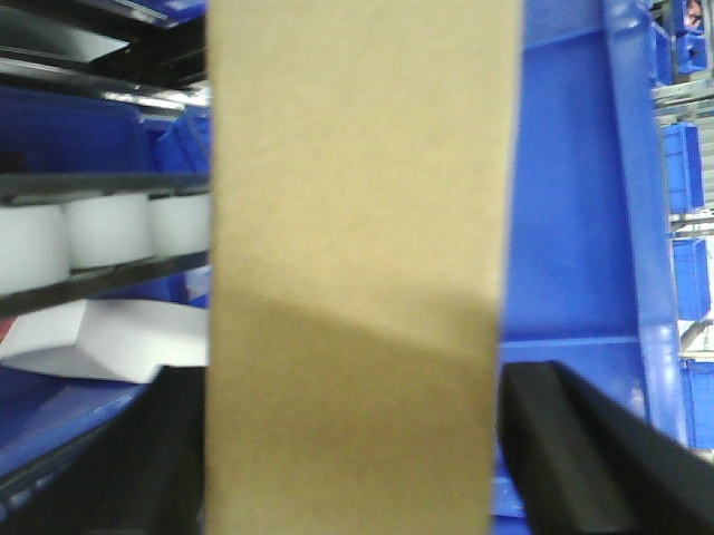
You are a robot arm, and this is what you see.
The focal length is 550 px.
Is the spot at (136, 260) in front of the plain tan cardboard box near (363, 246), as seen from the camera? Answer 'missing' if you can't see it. no
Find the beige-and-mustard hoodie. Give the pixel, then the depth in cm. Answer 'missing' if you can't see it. missing
